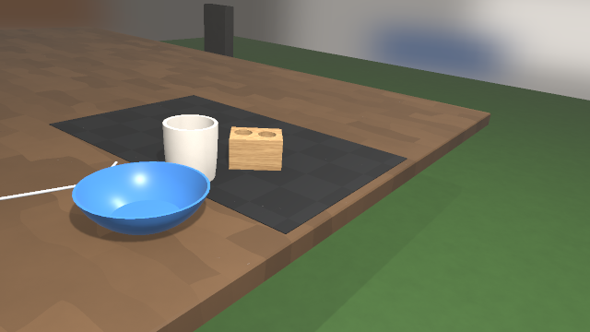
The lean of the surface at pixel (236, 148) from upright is 0 degrees.
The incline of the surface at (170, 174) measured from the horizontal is 59 degrees.
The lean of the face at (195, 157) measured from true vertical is 2 degrees.
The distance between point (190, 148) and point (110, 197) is 107 millimetres.
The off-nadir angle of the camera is 67 degrees.
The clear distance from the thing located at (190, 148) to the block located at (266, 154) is 20 millimetres.
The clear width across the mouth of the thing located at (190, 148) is 59 millimetres.
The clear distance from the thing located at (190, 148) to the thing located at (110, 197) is 18 millimetres.
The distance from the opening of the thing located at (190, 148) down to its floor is 71 millimetres.
